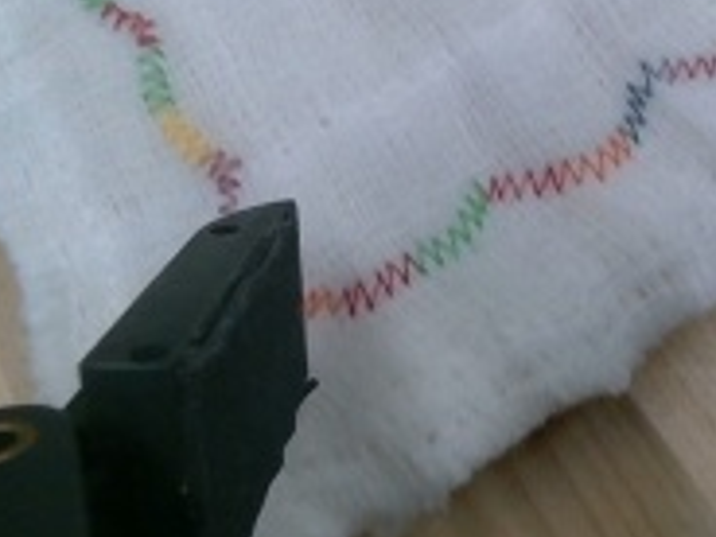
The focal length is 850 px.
Distance of the spot at pixel [589, 99] from the lens? Answer: 0.137 m
How far back from the lens is the spot at pixel [581, 394]? Answer: 0.124 m
The spot at pixel [558, 223]: less than 0.2 m from camera? Yes or no? Answer: yes
